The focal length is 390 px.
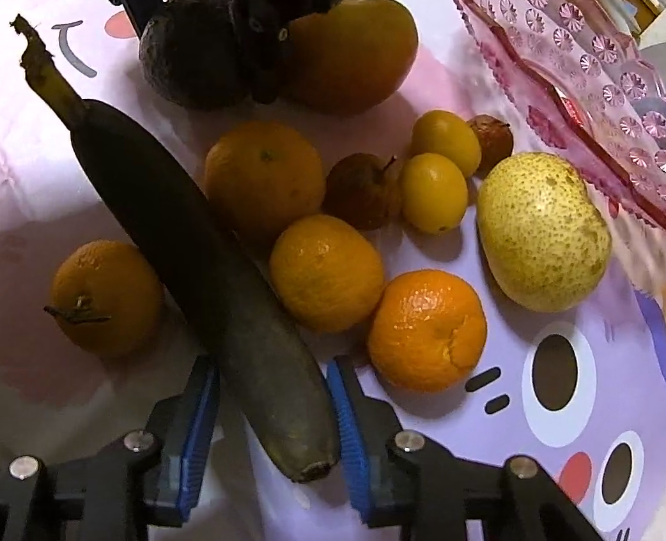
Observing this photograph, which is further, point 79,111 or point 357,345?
point 357,345

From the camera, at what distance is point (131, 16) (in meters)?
0.132

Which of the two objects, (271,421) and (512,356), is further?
(512,356)

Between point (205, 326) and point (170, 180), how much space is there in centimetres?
4.6

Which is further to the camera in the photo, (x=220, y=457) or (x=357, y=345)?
(x=357, y=345)

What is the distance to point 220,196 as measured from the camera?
131 millimetres

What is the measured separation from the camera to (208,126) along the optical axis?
0.545ft

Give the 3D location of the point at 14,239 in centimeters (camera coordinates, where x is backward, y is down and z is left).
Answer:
(-12.6, -1.3, 13.4)

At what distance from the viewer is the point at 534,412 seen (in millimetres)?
170

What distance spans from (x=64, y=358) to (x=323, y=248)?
0.347 ft

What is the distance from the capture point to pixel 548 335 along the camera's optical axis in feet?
0.608

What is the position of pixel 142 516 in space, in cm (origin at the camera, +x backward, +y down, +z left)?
(-5.7, 4.7, 3.4)

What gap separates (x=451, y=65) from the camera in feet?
0.757

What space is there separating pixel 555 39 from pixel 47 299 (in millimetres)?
412

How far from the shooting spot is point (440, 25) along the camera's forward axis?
0.247 meters

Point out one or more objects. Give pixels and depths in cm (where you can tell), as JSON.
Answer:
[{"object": "blackened banana", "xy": [194, 246], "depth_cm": 11.1}, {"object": "pink glass platter", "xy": [584, 75]}, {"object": "yellow pear", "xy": [542, 230], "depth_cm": 14.0}]

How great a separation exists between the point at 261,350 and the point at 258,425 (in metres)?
0.020

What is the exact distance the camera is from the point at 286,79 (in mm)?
164
